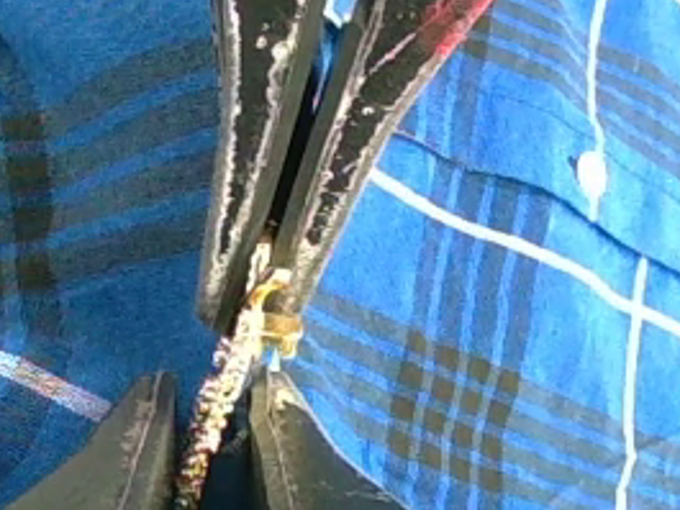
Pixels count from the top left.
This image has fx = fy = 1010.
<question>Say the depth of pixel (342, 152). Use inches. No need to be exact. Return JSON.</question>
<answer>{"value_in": 5}</answer>
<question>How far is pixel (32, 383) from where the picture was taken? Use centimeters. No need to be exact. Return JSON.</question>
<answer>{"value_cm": 15}</answer>
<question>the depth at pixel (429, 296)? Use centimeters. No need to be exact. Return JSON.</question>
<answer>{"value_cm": 27}</answer>
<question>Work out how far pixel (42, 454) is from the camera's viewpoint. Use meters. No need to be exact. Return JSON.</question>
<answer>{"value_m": 0.15}</answer>
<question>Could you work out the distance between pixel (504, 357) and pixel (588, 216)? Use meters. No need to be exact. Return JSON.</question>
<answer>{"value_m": 0.05}</answer>
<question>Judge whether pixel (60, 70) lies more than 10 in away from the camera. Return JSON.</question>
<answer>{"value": false}</answer>
